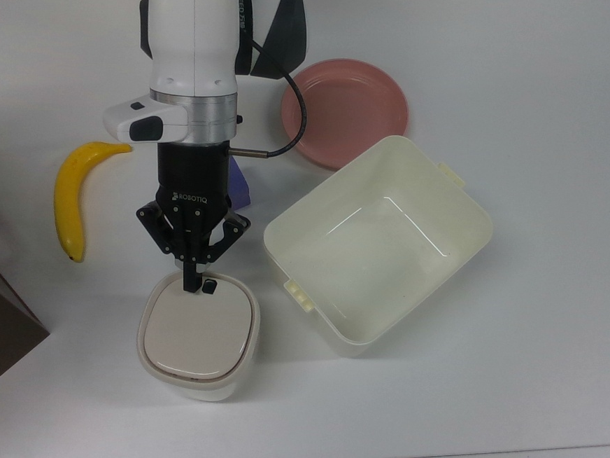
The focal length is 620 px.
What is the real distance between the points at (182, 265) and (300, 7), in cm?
31.3
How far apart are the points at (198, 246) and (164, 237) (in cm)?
4.1
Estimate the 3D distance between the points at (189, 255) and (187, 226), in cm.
3.8
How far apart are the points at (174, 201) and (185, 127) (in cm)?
10.2
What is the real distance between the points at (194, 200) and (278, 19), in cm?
21.2
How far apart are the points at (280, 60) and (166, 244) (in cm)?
23.8
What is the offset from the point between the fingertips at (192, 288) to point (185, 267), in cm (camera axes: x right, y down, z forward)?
-0.5, -2.5, -2.0
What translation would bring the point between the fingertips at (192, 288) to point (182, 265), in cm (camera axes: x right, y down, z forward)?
-0.9, -2.8, -1.4
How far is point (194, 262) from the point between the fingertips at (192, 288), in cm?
4.2
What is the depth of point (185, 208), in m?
0.670
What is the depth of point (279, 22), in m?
0.665
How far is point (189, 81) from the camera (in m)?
0.590
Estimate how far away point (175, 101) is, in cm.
59.7
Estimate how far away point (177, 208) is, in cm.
66.3
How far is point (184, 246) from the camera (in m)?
0.685
